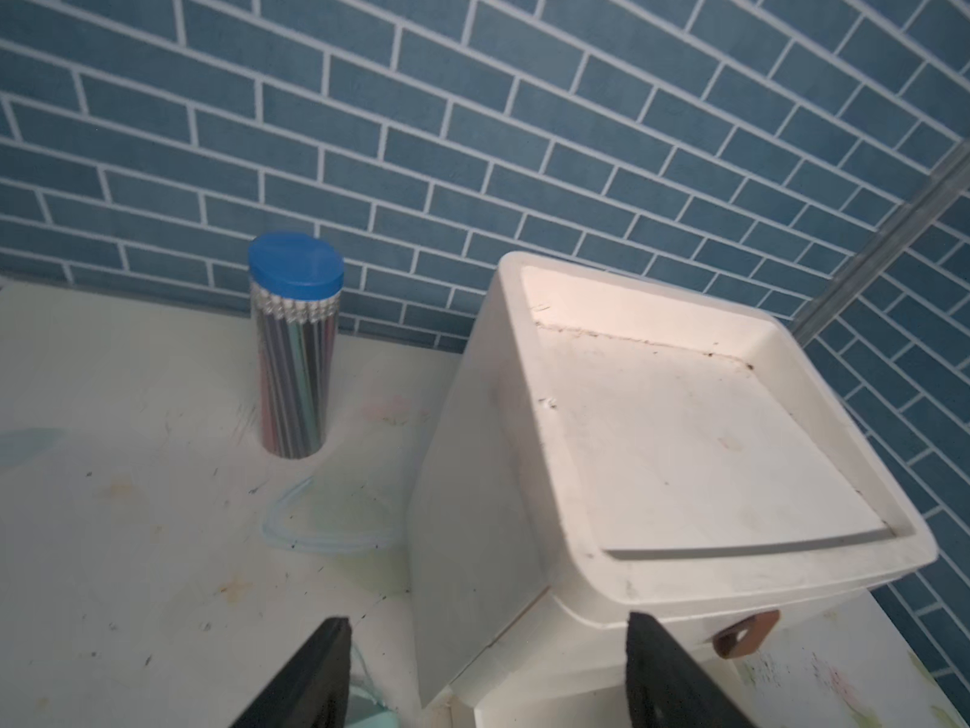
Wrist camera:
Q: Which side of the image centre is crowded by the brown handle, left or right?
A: right
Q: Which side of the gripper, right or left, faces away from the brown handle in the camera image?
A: left
